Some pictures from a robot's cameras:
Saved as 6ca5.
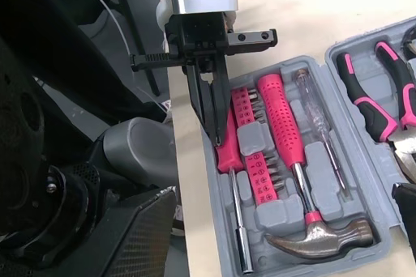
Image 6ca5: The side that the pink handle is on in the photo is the right.
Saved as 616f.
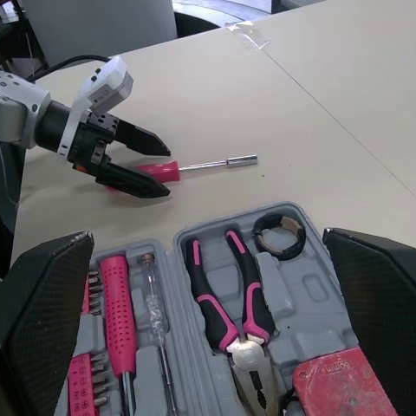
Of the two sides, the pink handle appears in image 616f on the left.
